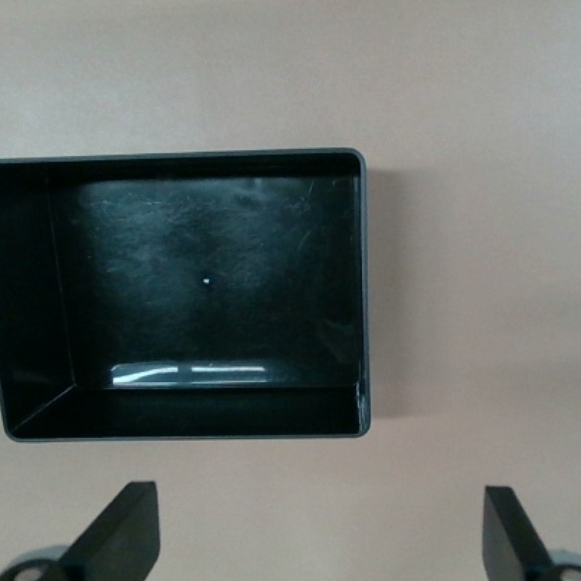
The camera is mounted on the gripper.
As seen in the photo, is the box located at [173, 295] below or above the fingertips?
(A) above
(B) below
A
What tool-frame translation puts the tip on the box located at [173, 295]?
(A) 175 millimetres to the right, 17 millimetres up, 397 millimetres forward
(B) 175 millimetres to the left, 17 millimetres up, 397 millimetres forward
B
